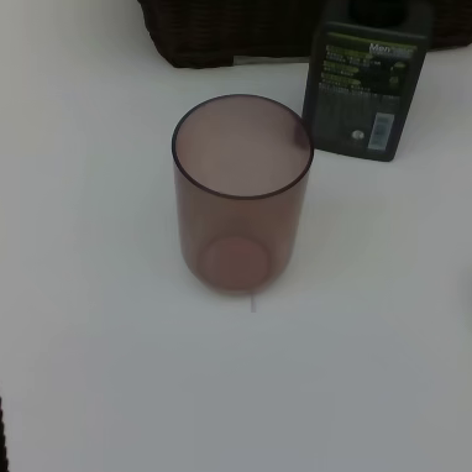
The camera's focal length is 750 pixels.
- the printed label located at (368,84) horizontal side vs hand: right
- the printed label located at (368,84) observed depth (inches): 17
